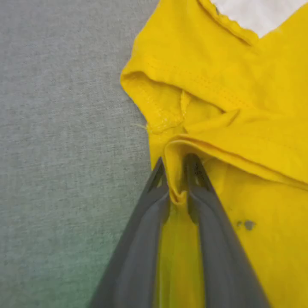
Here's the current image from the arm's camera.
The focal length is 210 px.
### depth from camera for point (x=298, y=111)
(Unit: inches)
4.1 in

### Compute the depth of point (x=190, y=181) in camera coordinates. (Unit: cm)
8.6 cm

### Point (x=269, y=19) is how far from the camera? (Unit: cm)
12.0 cm

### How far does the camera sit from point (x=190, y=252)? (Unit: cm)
9.1 cm

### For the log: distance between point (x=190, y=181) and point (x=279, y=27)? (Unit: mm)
115 mm

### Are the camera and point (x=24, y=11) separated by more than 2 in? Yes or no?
yes

